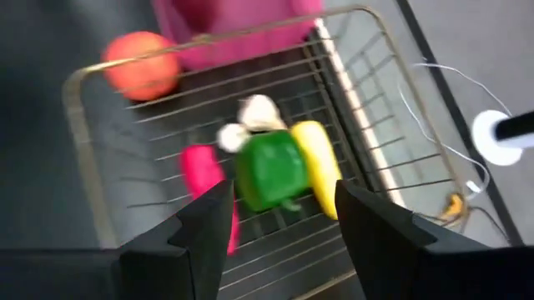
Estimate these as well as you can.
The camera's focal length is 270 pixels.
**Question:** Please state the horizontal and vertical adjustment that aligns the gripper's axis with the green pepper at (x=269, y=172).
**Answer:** 0.7 centimetres left and 6.0 centimetres down

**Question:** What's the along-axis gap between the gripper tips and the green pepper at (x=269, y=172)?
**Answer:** 14.4 centimetres

